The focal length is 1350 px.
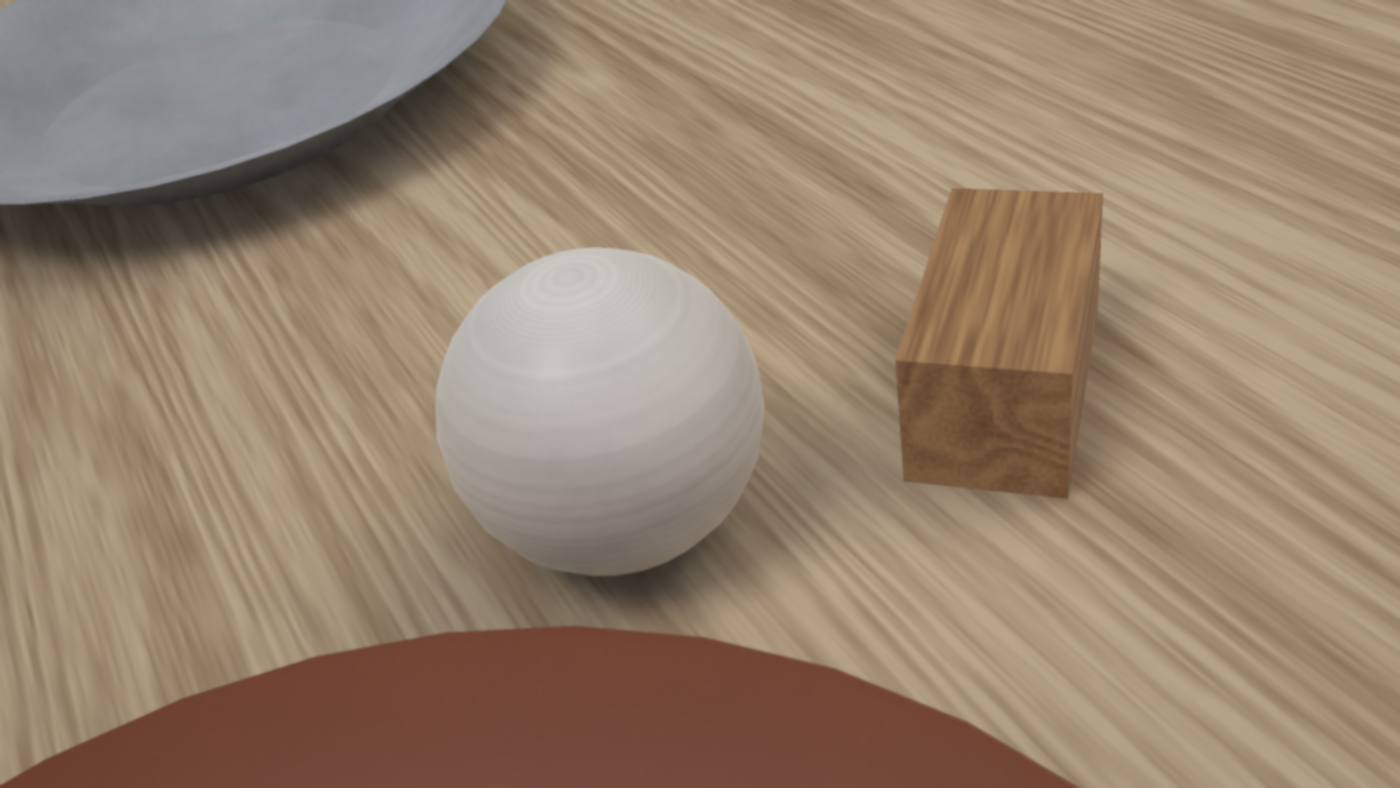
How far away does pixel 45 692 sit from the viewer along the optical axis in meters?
0.238

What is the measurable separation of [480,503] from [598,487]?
2.2 cm

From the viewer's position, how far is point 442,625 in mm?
237

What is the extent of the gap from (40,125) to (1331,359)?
373 mm

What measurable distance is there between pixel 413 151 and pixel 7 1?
26.2cm

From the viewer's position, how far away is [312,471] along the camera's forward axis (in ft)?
0.904

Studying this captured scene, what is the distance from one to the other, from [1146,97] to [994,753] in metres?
0.219

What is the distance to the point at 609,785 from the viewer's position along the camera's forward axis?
191mm

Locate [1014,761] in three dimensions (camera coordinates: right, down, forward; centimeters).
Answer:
(4.1, 4.8, 17.8)

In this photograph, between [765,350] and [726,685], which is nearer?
[726,685]

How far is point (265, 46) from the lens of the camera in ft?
1.470

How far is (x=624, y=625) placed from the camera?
9.07 inches

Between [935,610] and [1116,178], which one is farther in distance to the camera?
[1116,178]

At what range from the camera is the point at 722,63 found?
1.301ft

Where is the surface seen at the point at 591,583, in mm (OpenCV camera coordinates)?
(-19, 34, 239)

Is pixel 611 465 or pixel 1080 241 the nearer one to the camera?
pixel 611 465

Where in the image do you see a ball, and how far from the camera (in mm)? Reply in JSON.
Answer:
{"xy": [599, 411], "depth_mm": 204}

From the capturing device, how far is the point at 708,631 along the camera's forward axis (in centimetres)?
22.7
